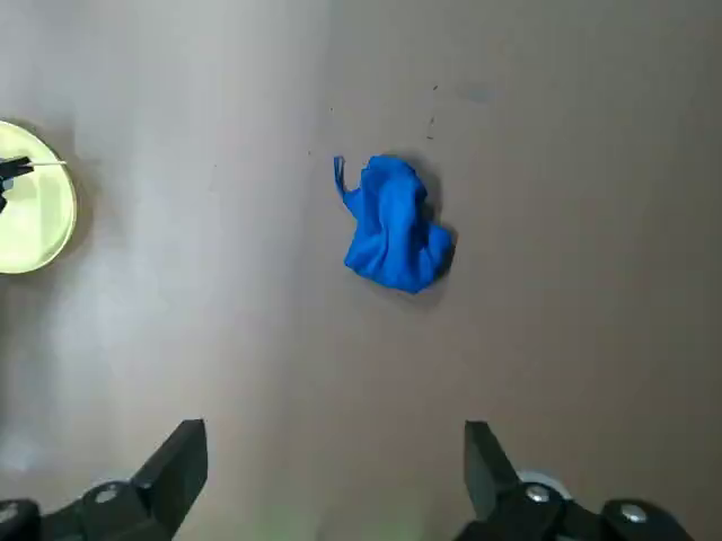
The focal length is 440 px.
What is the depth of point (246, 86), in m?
0.51
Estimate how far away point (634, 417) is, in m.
0.57
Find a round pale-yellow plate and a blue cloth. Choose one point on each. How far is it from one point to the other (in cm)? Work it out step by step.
Round pale-yellow plate: at (38, 214), depth ≈ 52.8 cm
Blue cloth: at (399, 250), depth ≈ 49.9 cm
Gap in the image plane ≈ 44.0 cm
Depth gap = 52.8 − 49.9 = 2.9 cm
Straight-line distance = √(gap in the image plane² + depth gap²) = √(44.0² + 2.9²) = 44.1 cm
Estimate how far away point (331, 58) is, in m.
0.50
